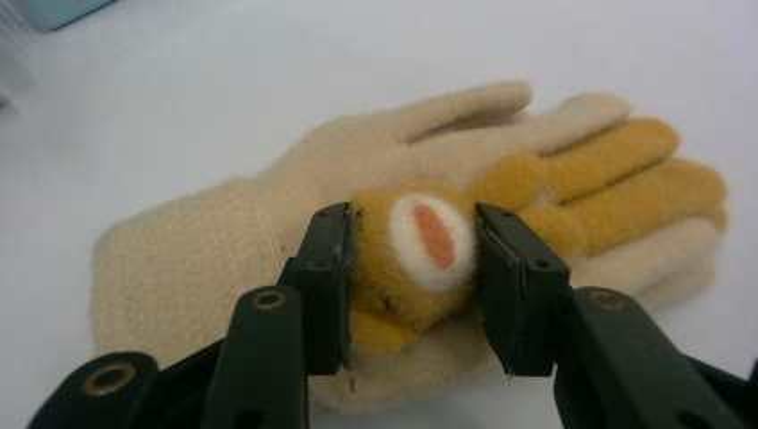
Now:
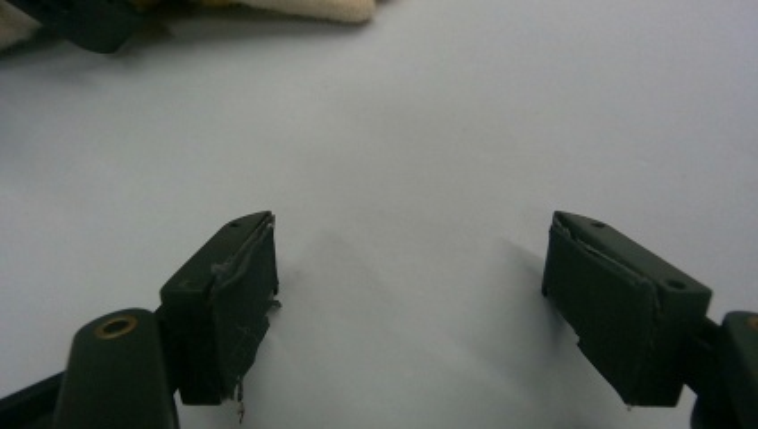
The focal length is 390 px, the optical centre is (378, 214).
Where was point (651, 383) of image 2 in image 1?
on the gripper
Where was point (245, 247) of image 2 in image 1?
on the gripper
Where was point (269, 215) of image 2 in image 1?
on the gripper
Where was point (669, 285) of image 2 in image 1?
on the gripper
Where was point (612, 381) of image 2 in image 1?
on the gripper
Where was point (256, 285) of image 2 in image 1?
on the gripper
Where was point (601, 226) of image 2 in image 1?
on the gripper
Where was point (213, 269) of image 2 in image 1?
on the gripper
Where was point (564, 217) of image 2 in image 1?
on the gripper
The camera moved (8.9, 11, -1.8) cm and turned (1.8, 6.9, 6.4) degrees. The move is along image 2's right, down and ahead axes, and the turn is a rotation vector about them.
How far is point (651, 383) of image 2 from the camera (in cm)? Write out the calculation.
Match in image 1: it moves with the camera, so can't triangulate
Estimated depth ≈ 6.3 cm
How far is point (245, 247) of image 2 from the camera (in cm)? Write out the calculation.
Match in image 1: it moves with the camera, so can't triangulate
Estimated depth ≈ 7.7 cm
